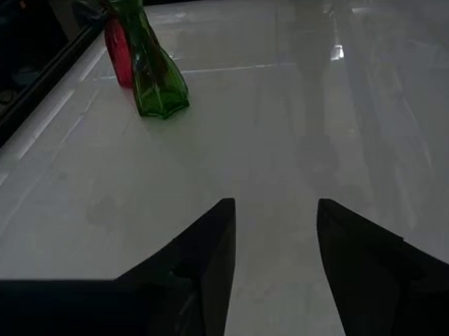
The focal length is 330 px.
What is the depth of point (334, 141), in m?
0.315
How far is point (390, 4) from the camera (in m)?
0.503
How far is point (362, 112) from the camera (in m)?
0.338
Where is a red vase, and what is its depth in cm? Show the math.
Pixel: (115, 37)
Edges: (109, 18), (129, 88)
Size in the image = √((129 - 109)² + (88 - 18)²) = 73 px
True size ≈ 8.3 cm
Depth = focal length × true size / size in the image = 330 × 8.3 / 73 = 37.5 cm
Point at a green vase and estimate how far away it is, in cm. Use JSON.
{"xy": [160, 91], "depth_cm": 35.1}
